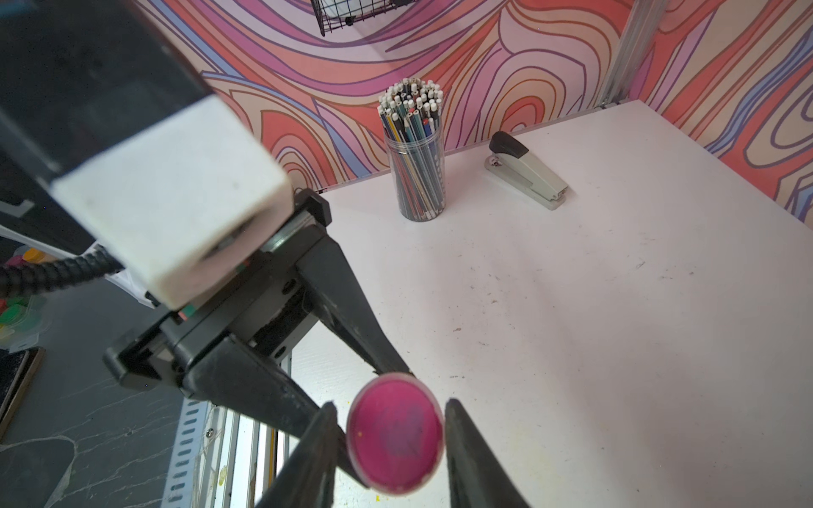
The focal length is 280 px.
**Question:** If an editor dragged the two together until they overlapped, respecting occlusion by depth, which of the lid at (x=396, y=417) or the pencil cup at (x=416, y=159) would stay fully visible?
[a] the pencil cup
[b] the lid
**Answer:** [b] the lid

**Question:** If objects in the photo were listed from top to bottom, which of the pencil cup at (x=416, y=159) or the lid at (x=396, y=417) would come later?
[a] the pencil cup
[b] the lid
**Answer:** [b] the lid

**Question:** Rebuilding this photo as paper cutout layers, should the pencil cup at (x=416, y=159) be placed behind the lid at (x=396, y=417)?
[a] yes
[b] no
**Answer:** [a] yes

